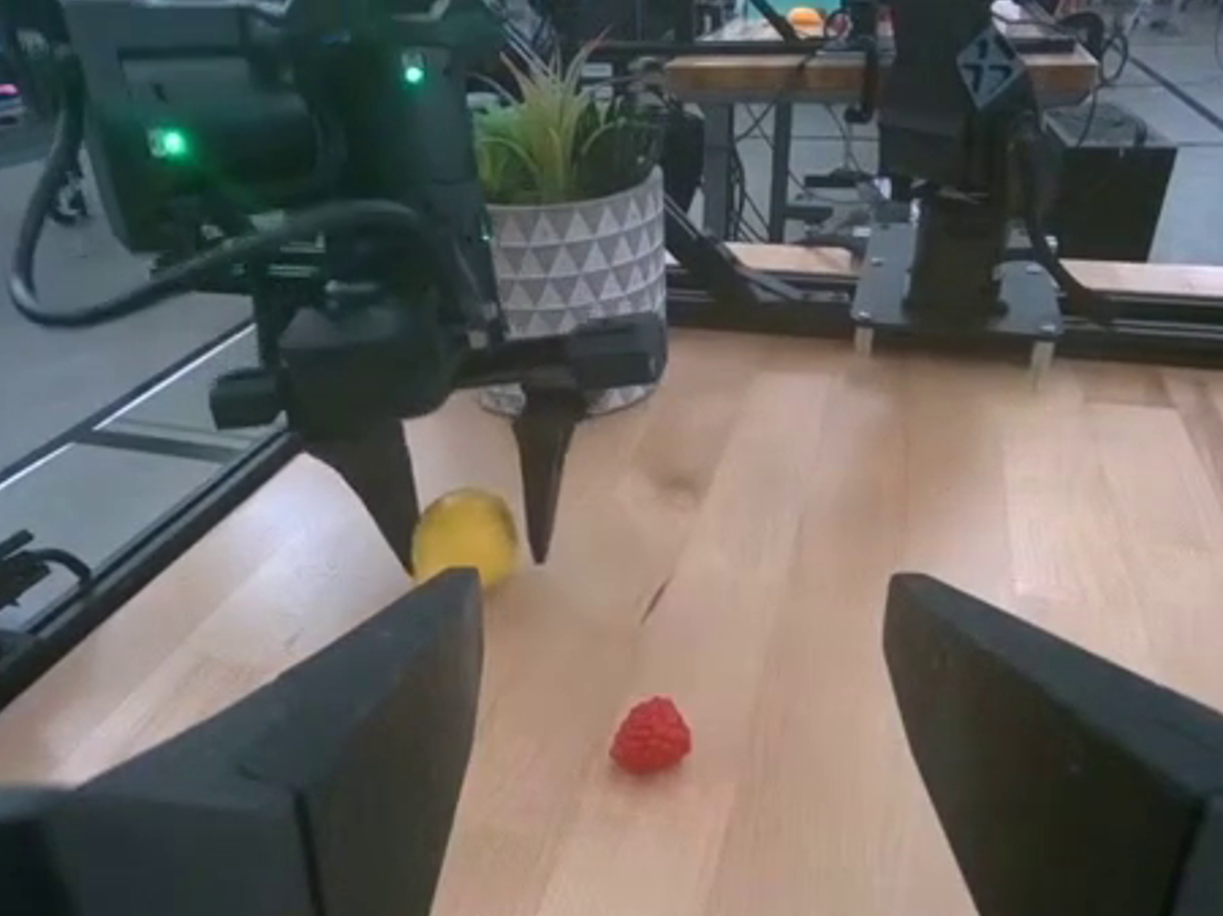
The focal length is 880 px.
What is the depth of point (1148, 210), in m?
2.121
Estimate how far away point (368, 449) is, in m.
0.352
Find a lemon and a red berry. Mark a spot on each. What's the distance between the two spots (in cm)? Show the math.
Lemon: pixel (466, 531), depth ≈ 36.5 cm
Red berry: pixel (653, 740), depth ≈ 29.5 cm
Offset in the image plane ≈ 9.9 cm
Depth offset = 36.5 - 29.5 = 7.0 cm
Distance = √(offset in the image plane² + depth offset²) = √(9.9² + 7.0²) = 12.1 cm
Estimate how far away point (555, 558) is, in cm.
40.7
